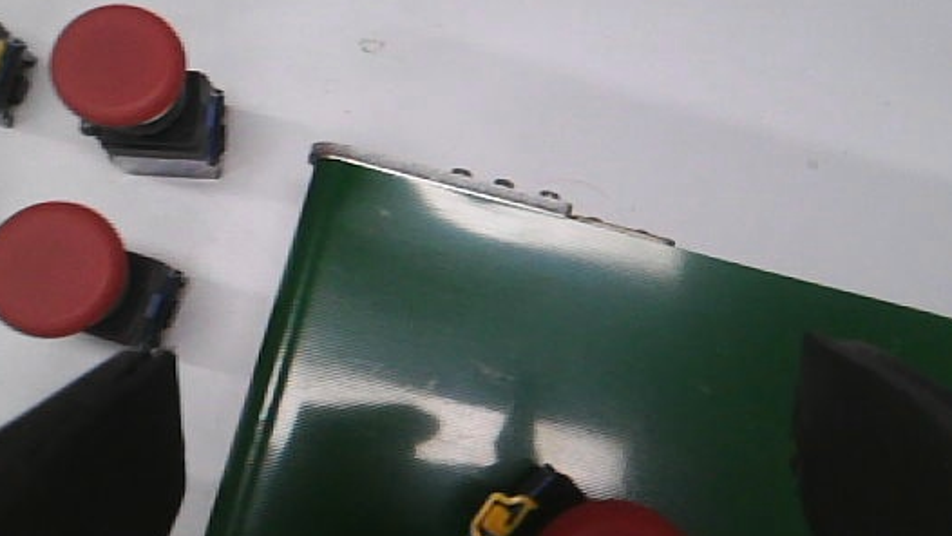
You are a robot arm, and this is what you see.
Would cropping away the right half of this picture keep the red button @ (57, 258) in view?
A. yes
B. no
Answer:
A
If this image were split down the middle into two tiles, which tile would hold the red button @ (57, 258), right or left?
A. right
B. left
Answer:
B
